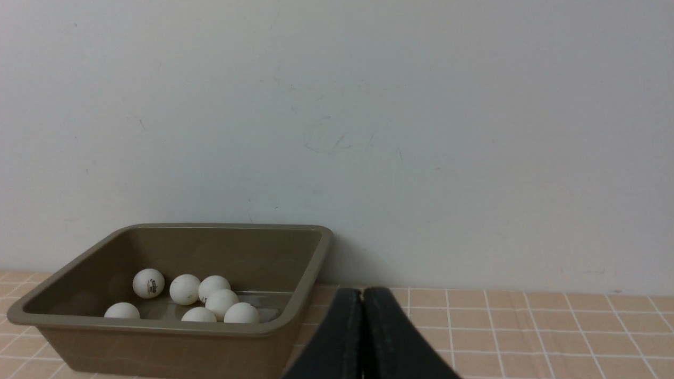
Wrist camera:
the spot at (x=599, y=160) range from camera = 53.8 cm
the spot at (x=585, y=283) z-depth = 59.3 cm
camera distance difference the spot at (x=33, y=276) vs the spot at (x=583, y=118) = 22.6 cm
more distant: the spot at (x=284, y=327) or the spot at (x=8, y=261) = the spot at (x=8, y=261)
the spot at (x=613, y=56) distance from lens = 49.8 cm
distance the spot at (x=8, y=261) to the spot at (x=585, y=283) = 85.2 cm
